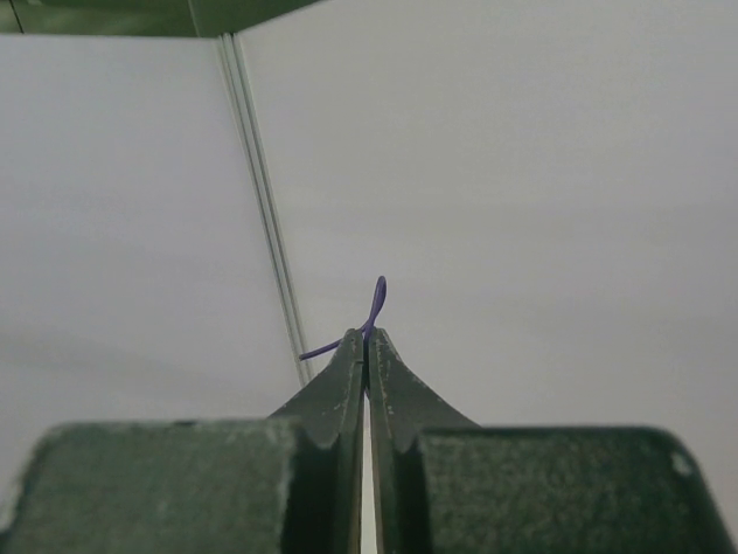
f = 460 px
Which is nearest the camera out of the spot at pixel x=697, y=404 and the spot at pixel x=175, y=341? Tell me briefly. The spot at pixel x=697, y=404 is nearer.
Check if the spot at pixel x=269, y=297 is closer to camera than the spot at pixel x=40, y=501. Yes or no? No.
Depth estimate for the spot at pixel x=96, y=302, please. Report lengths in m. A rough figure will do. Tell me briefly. It's about 0.79 meters away.
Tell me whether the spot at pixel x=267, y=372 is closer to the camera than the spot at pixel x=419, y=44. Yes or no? No.
